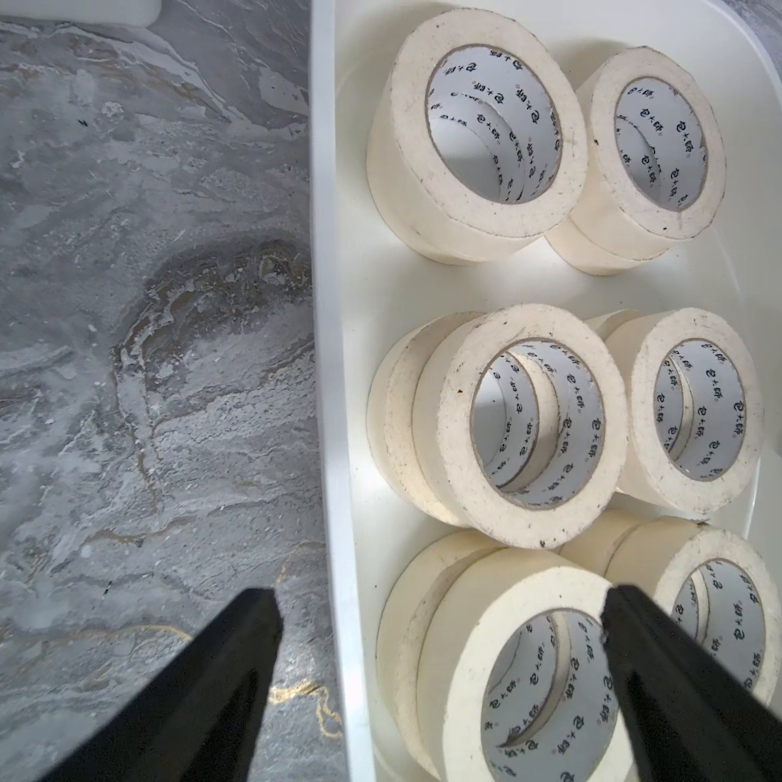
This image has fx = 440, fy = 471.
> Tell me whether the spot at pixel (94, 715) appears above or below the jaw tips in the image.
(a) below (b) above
a
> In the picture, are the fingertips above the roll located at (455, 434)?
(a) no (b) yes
a
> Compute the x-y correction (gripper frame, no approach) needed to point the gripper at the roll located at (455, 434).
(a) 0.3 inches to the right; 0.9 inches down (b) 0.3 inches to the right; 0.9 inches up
a
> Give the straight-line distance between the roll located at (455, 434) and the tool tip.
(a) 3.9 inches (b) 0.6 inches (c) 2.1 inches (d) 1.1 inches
a
